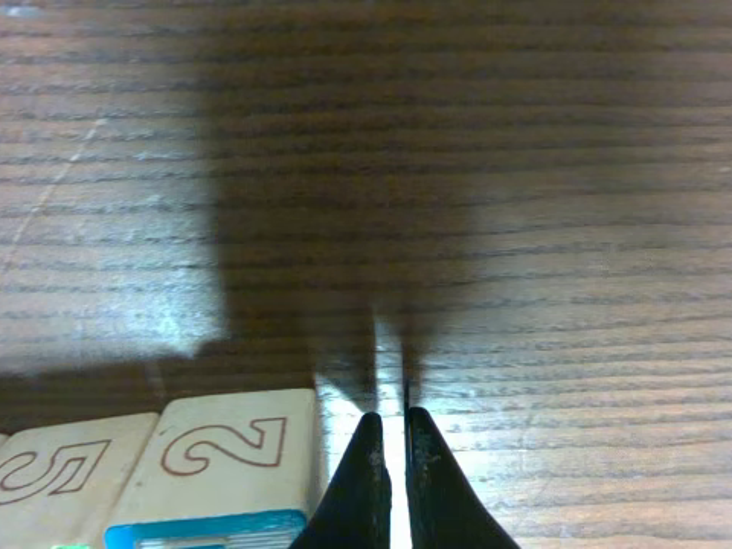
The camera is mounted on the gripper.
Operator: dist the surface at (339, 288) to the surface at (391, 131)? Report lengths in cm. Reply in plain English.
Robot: ~3 centimeters
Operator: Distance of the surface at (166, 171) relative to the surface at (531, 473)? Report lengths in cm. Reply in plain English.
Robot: Straight line: 10 centimeters.
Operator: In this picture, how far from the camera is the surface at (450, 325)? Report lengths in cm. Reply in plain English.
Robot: Its depth is about 10 centimeters.
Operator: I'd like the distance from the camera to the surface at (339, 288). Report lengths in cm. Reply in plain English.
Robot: Close to 9 centimeters.
